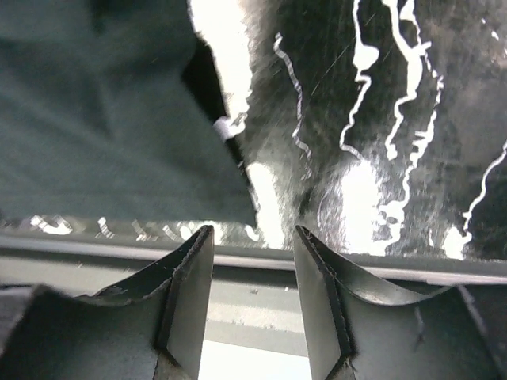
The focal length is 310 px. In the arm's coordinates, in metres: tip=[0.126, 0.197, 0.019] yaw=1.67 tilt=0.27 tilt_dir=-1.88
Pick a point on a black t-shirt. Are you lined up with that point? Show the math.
Black t-shirt: at (108, 136)
Spot straight below the gripper: (259, 214)
Offset right in the image ~ -0.070 m
Offset up in the image ~ 0.039 m
Image right, in the arm's axes = (cos(yaw), sin(yaw)) = (cos(1.67), sin(1.67)) = (-0.099, 0.995)
Image up, in the arm's axes = (-sin(yaw), cos(yaw)) = (-0.995, -0.099)
Move = offset right * image right + offset up * image up = -0.070 * (-0.099, 0.995) + 0.039 * (-0.995, -0.099) = (-0.032, -0.074) m
Target = tip + move = (0.126, 0.197) + (-0.032, -0.074) = (0.094, 0.123) m
Length of the move = sqrt((-0.032)**2 + (-0.074)**2) = 0.081 m
Lined up (within 0.02 m)? 0.081 >= 0.02, so no
